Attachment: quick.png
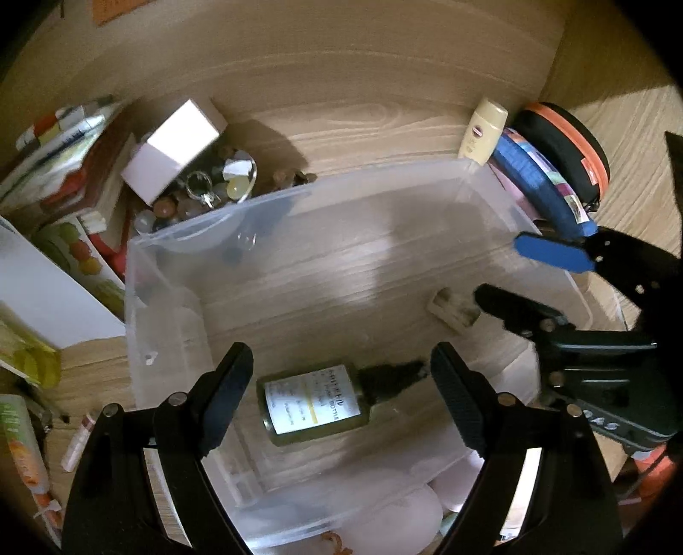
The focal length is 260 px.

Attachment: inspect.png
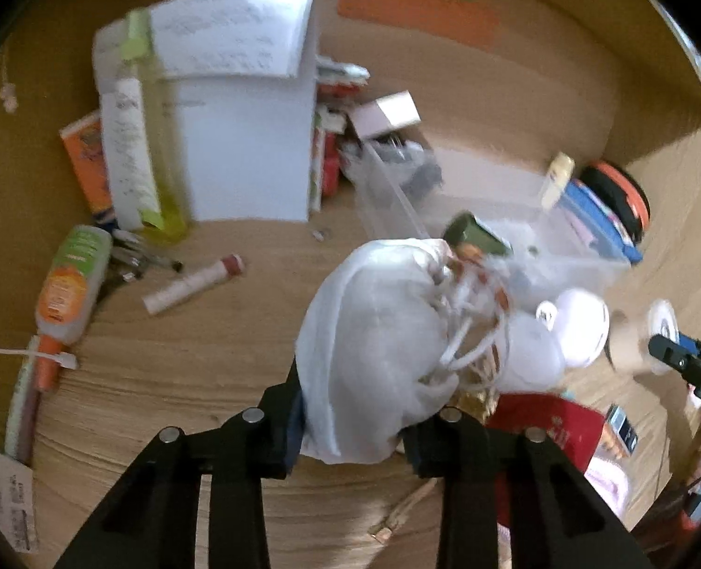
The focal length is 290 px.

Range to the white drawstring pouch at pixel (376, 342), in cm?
7.9
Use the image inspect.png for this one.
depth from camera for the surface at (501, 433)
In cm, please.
7.1
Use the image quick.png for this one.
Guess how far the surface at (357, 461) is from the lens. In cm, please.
13.5
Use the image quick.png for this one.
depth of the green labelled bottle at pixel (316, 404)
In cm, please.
11.2
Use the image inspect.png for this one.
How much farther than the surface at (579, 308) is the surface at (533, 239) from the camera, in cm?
15.7
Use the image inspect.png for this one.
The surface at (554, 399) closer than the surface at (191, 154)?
Yes
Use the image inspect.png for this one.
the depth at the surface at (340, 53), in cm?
25.7
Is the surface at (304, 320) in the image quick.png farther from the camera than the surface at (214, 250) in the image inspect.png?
No
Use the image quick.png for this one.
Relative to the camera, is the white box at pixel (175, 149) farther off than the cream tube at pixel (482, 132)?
No
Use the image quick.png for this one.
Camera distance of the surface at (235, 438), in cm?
13.4
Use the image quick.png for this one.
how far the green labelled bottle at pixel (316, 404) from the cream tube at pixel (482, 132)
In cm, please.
31.6
